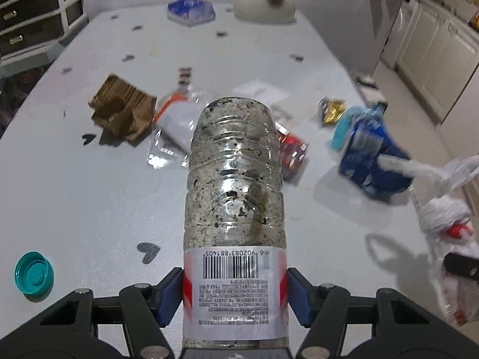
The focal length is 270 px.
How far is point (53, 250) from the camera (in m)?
0.264
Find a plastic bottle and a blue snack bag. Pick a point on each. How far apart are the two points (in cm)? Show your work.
Plastic bottle: pixel (234, 241), depth ≈ 12.2 cm
Blue snack bag: pixel (370, 140), depth ≈ 30.7 cm
Gap in the image plane ≈ 20.0 cm
Depth gap = 30.7 - 12.2 = 18.5 cm
Total distance = √(gap in the image plane² + depth gap²) = √(20.0² + 18.5²) = 27.2 cm
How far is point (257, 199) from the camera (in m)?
0.131
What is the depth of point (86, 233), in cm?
27.9
